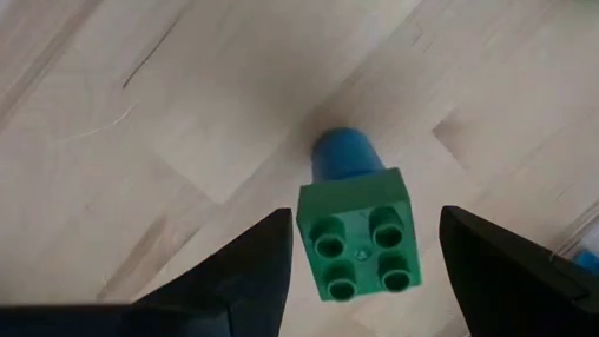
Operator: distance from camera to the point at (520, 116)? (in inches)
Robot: 6.9 inches
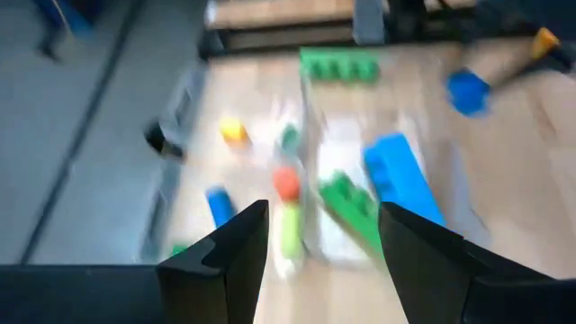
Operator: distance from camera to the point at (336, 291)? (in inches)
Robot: 13.8 inches
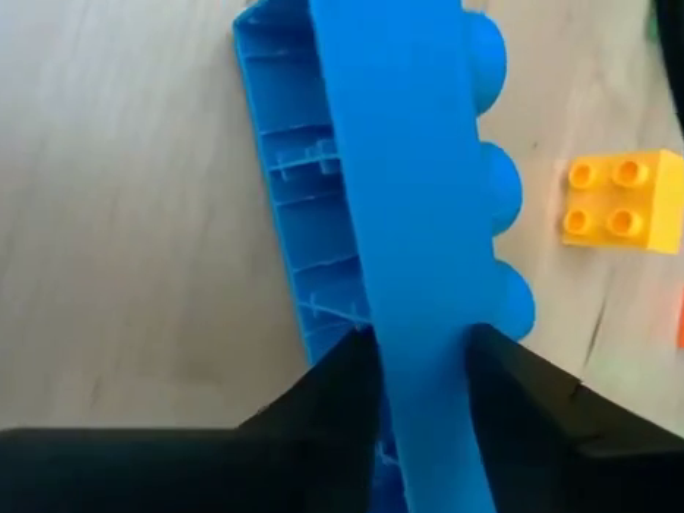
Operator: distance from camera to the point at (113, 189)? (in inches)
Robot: 3.7 inches
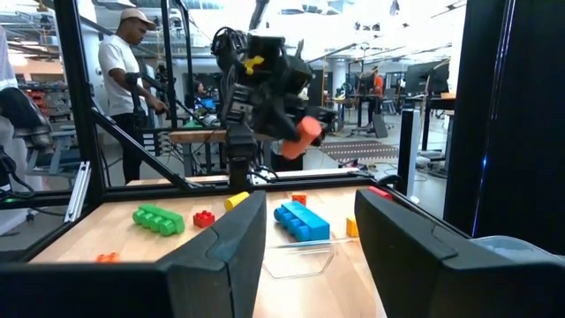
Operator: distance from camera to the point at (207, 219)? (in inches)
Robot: 24.0 inches
